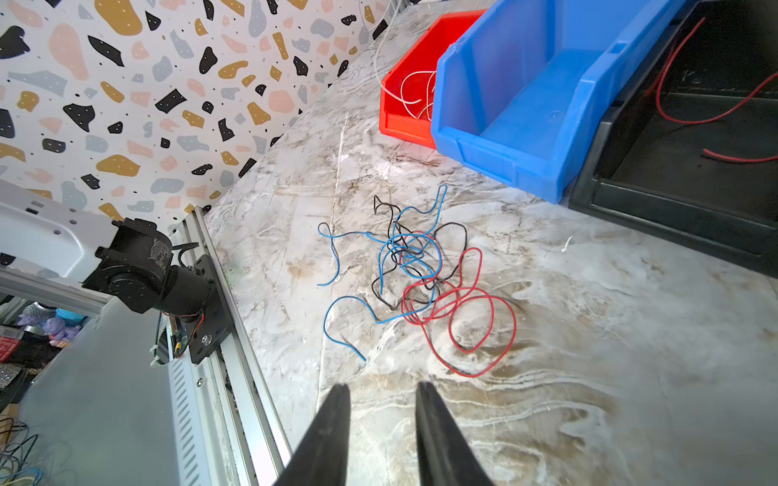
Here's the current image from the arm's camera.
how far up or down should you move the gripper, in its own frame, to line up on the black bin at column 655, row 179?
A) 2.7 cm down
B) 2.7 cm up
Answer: B
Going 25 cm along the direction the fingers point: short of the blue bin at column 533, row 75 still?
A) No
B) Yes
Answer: B
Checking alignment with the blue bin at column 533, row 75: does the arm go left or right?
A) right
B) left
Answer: A
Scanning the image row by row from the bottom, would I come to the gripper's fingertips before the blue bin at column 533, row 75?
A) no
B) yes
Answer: B
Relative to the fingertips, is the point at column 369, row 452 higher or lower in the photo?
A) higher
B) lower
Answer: B
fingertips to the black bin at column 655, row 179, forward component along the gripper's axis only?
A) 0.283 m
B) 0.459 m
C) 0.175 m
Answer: C
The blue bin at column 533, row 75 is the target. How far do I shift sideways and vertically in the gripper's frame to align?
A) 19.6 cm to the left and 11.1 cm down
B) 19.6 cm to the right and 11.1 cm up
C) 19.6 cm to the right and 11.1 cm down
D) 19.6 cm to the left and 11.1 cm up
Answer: B
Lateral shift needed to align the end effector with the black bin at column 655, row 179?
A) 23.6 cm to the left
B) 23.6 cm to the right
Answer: B
